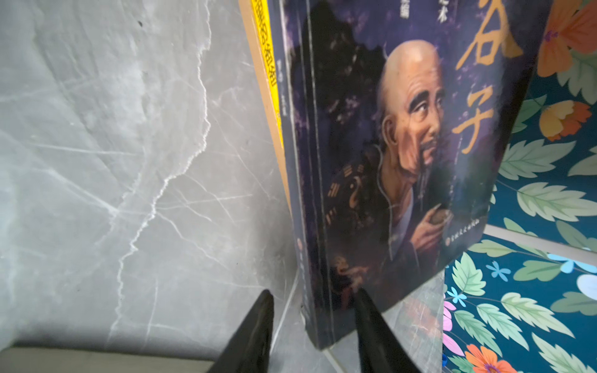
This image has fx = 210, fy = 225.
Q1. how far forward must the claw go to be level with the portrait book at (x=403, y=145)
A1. It's 25 mm.

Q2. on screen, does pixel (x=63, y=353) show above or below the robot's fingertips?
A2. In the 2D image, pixel (x=63, y=353) is below the robot's fingertips.

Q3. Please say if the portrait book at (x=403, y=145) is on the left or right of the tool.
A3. Right, judging by the image.

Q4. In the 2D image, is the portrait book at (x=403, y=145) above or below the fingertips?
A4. The portrait book at (x=403, y=145) appears above the fingertips in the 2D image.

